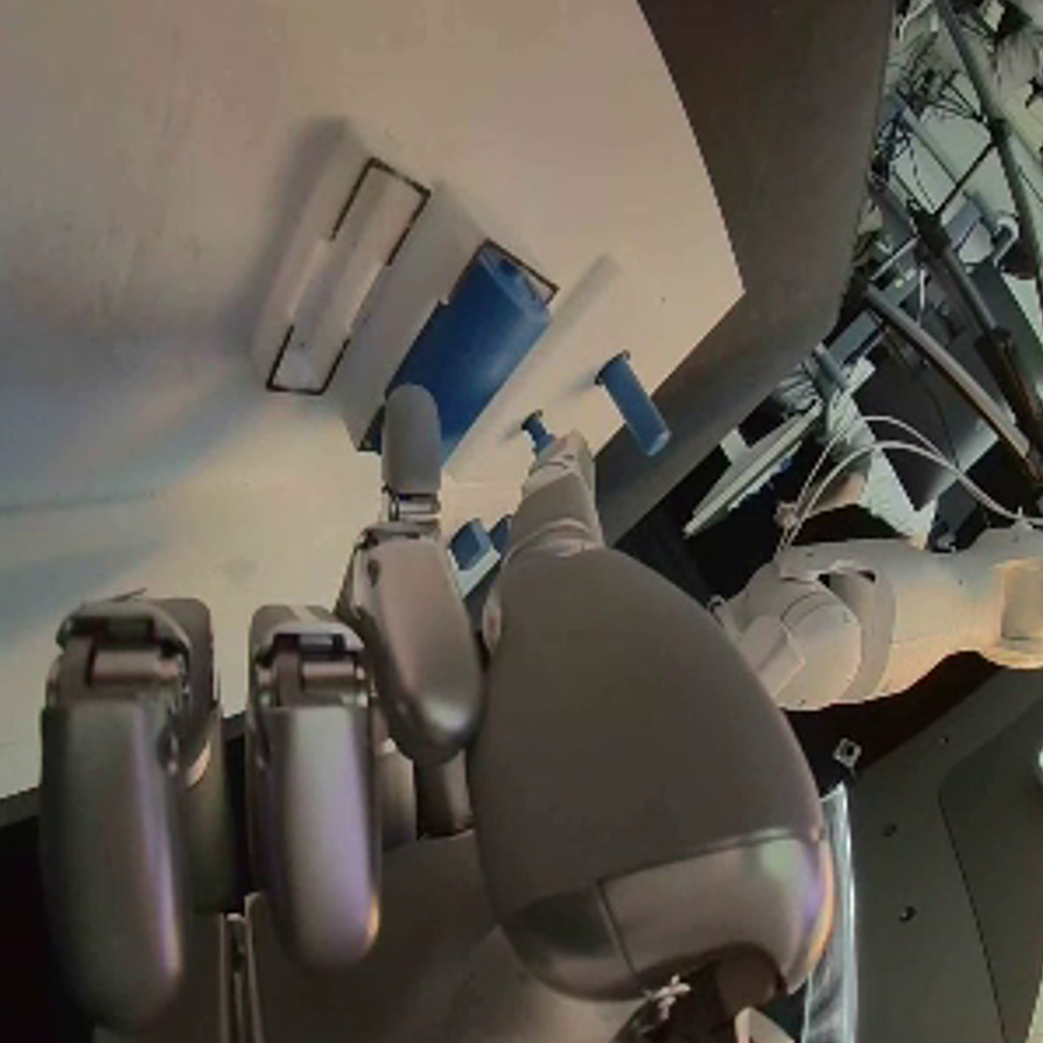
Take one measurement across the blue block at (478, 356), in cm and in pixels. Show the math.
Actual span ≈ 2.5 cm
Edges: (430, 320), (506, 377)
Apparent span = √((506 - 430)² + (377 - 320)²) = 95 px
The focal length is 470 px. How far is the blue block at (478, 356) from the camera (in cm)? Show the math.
Depth = focal length · actual span / apparent span = 470 · 2.5 / 95 = 12.4 cm
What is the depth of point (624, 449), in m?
0.394
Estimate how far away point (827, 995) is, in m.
1.506
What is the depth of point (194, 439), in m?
0.122
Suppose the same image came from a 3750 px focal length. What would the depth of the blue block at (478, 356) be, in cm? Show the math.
Depth = focal length · actual span / apparent span = 3750 · 2.5 / 95 = 98.7 cm
